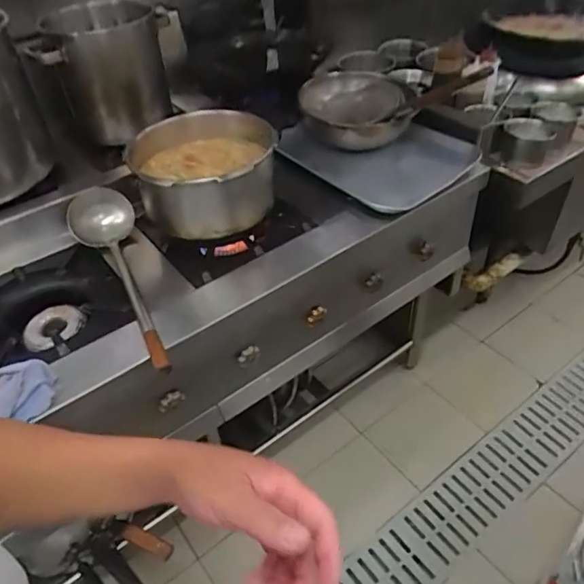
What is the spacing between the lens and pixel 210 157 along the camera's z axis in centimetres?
107.4

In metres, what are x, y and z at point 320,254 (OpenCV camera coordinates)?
(0.065, -0.085, 1.167)

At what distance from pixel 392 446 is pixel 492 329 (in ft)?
2.70

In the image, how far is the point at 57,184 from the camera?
1220 mm

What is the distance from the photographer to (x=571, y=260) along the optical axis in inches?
81.03

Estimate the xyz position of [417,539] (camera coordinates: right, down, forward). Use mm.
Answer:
(352, 695, 1457)

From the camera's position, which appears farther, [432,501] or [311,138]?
[432,501]

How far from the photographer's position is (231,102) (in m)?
1.45

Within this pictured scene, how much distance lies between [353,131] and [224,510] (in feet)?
3.38

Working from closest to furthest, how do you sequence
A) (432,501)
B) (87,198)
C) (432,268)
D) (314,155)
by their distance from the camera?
(87,198), (314,155), (432,268), (432,501)

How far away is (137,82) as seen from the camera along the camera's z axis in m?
1.20

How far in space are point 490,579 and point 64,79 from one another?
1.65 metres

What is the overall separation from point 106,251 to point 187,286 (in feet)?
0.70

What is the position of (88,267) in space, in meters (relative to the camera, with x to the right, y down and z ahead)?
(-0.410, -0.050, 1.046)

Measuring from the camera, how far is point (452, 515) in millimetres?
1511

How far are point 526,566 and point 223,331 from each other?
1.08 metres

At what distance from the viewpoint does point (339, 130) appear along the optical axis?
118.9 cm

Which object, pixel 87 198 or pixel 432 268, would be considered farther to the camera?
pixel 432 268

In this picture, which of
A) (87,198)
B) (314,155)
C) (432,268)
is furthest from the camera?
(432,268)

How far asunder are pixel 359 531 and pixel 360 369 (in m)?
0.59

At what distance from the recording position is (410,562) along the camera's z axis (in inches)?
55.59

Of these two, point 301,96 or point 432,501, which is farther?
point 432,501

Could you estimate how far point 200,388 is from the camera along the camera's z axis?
1017 millimetres
